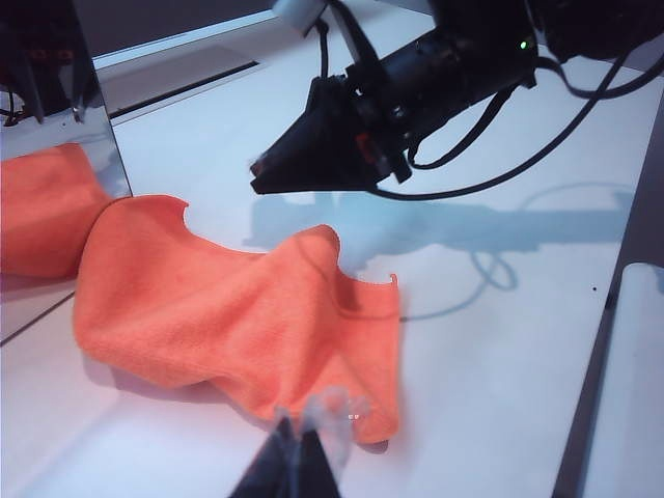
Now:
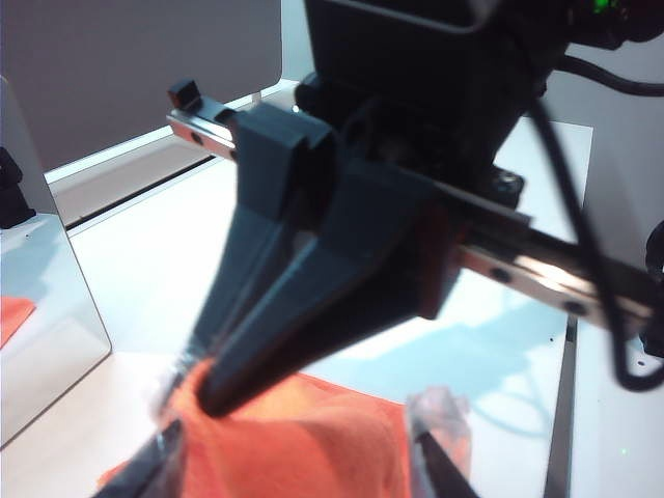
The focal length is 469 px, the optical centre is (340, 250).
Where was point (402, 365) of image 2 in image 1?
[434, 295]
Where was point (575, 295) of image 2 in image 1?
moved
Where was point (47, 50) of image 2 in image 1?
out of view
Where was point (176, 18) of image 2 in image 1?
out of view
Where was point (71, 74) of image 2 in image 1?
out of view
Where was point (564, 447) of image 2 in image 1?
[594, 396]
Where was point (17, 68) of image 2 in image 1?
out of view
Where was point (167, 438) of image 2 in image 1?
on the gripper
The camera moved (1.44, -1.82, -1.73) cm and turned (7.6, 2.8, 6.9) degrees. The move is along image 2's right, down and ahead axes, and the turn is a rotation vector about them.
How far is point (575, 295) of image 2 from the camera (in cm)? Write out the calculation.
Same point in image 1: it moved, so can't triangulate
Depth by eye ~ 13.0 cm
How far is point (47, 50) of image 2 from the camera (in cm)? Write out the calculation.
Same point in image 1: out of view, so can't triangulate
Depth by eye ~ 61.5 cm
